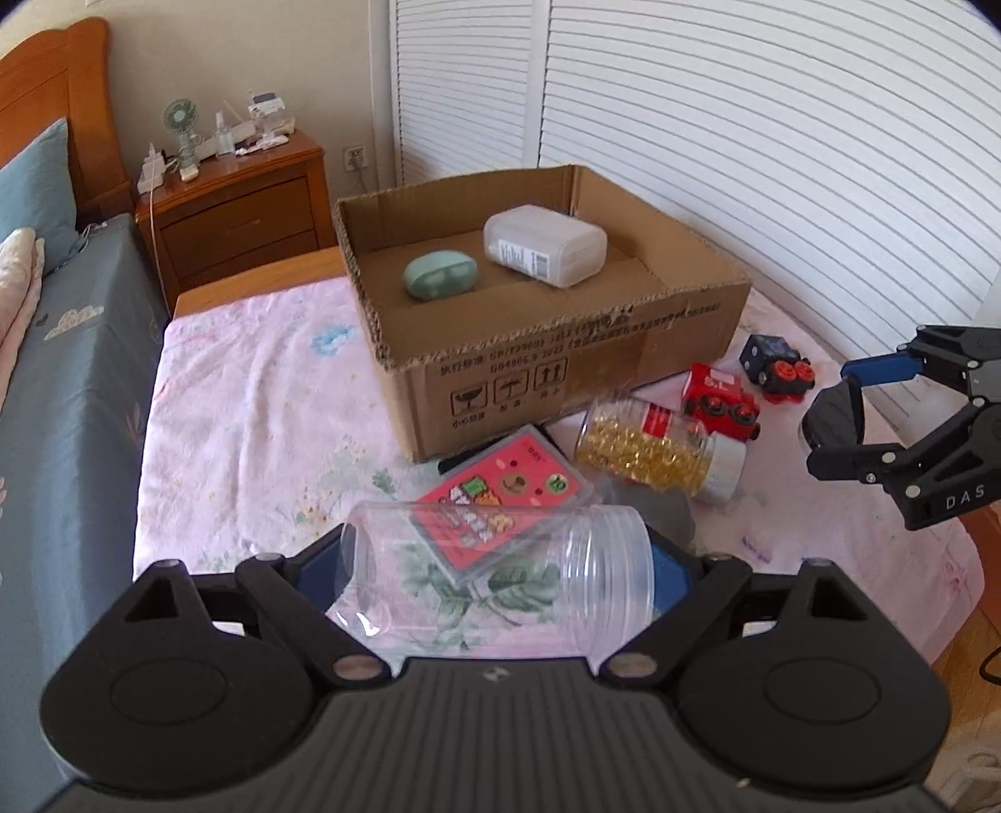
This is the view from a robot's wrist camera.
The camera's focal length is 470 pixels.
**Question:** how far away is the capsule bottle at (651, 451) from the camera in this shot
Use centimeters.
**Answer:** 23.6 centimeters.

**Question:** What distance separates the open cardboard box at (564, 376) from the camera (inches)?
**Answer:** 10.4 inches.

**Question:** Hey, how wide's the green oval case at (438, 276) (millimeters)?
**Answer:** 60 millimeters.

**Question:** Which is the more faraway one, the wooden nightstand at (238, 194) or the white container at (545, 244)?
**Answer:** The wooden nightstand.

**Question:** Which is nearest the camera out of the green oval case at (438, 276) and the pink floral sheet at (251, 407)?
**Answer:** The pink floral sheet.

